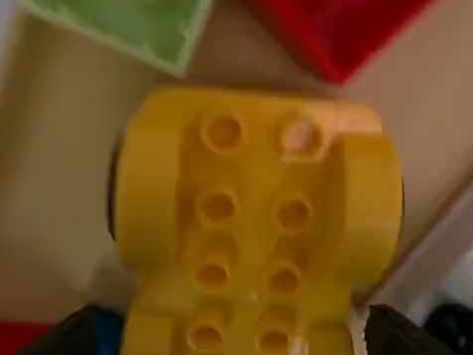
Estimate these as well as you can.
Distance of the pale green block @ (128,5) from the lens (cm)?

7 cm.

Before grasping the pale green block @ (128,5), does the gripper need to go left?

Yes.

Looking through the gripper camera, what's the vertical distance between the gripper's aim line and the pale green block @ (128,5) (cm)?

Up 7 cm.

